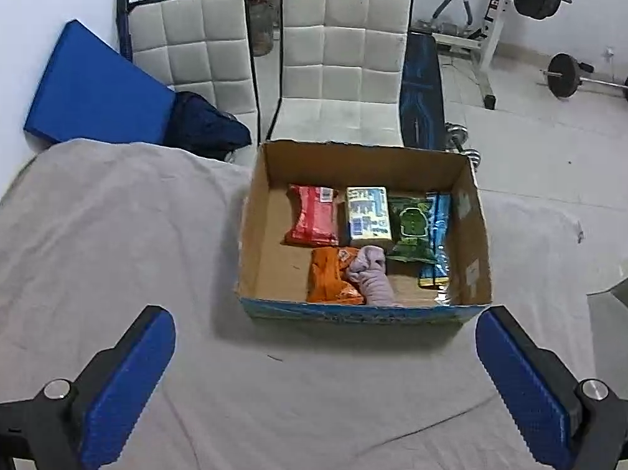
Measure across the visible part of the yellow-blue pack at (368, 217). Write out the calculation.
Actual size ≈ 6.6 cm
Endpoints: (346, 220), (388, 215)
Apparent size = √((388 − 346)² + (220 − 215)²) = 42 px
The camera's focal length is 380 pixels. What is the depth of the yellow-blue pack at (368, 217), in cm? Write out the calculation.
Depth = focal length × actual size ÷ apparent size = 380 × 6.6 ÷ 42 = 59.7 cm
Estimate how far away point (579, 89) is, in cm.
215.7
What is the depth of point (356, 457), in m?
0.426
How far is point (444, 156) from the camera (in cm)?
58.8
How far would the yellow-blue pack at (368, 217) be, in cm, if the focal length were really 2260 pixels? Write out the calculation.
Depth = focal length × actual size ÷ apparent size = 2260 × 6.6 ÷ 42 = 355.1 cm
